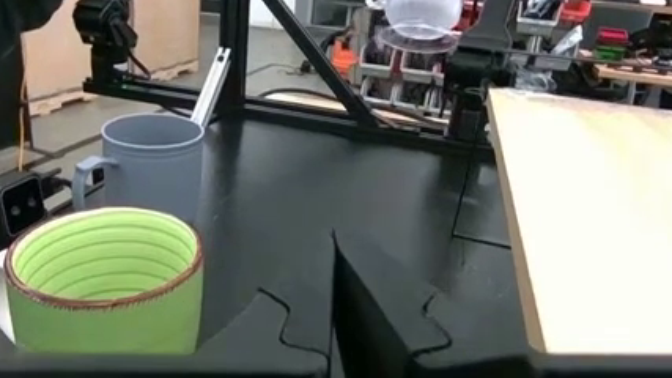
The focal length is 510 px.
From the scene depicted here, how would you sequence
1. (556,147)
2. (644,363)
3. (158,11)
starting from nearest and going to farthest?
1. (644,363)
2. (556,147)
3. (158,11)

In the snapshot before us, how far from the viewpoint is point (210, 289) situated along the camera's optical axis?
41.8 centimetres

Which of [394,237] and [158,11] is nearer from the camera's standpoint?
[394,237]

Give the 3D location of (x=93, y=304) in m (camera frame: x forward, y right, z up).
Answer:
(0.208, -0.102, -0.049)

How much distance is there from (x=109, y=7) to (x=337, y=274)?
2.702 ft

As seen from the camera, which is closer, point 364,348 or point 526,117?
point 364,348

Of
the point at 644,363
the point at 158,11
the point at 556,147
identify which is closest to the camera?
the point at 644,363

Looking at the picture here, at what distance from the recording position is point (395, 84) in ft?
6.63

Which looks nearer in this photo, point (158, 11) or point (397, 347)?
point (397, 347)

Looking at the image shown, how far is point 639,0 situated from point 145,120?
2756 mm

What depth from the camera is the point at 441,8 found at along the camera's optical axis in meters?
0.44

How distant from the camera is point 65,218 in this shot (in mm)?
254

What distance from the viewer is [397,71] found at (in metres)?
2.02

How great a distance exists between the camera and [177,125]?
460mm

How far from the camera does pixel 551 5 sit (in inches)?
68.27

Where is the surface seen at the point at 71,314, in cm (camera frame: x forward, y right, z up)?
(20.6, -11.1, -5.3)

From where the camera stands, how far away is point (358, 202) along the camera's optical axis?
1.961 feet

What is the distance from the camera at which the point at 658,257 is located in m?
0.23

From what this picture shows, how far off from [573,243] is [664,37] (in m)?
2.86

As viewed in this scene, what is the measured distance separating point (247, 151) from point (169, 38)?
3026 millimetres

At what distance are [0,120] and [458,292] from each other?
8.684 ft

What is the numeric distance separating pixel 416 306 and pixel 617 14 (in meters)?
2.82

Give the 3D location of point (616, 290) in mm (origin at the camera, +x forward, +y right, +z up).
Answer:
(203, 102, -37)
